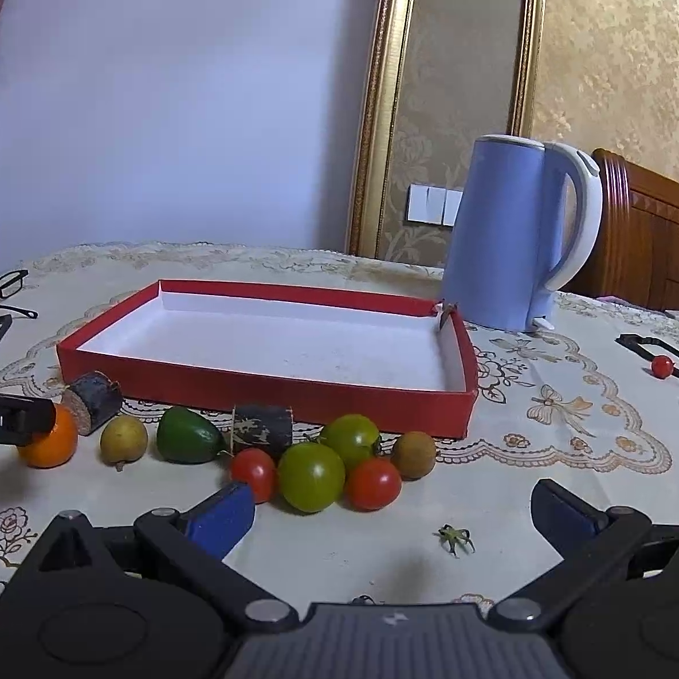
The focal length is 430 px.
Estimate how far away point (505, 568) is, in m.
0.19
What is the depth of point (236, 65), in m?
0.79
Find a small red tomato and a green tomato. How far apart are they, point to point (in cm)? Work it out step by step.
Small red tomato: pixel (375, 482), depth ≈ 20.8 cm
Green tomato: pixel (311, 469), depth ≈ 19.7 cm
Gap in the image plane ≈ 3.1 cm
Depth gap = 20.8 − 19.7 = 1.1 cm
Distance = √(gap in the image plane² + depth gap²) = √(3.1² + 1.1²) = 3.3 cm
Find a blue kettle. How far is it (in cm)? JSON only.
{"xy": [508, 259], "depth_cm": 46.1}
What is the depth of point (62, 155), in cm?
78.3
